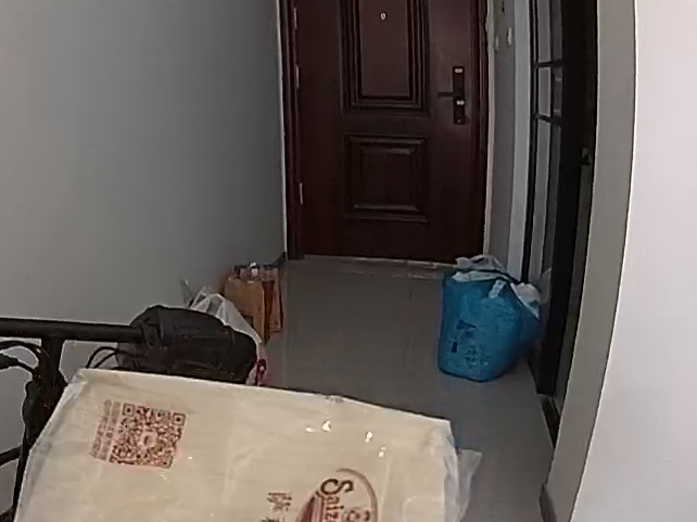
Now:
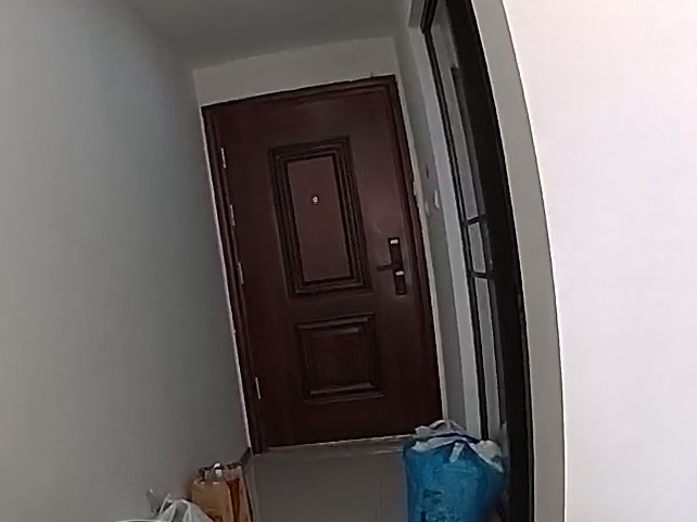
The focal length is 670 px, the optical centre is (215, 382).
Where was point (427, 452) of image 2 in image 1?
[466, 283]
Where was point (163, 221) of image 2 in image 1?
[225, 16]
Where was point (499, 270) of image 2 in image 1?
[568, 118]
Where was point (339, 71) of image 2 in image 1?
out of view
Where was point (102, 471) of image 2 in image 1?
[140, 257]
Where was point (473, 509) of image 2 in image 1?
[505, 349]
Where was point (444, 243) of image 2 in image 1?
[511, 81]
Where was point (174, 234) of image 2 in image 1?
[235, 30]
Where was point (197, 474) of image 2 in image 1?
[232, 271]
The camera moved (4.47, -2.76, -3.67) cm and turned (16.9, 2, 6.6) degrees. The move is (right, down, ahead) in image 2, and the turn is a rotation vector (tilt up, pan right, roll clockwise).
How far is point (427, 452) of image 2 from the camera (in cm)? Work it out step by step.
Same point in image 1: (466, 283)
Lens distortion: too large to triangulate
Depth: about 251.3 cm
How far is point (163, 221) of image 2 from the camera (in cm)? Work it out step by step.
Same point in image 1: (225, 16)
Lens distortion: too large to triangulate
Depth: about 301.1 cm
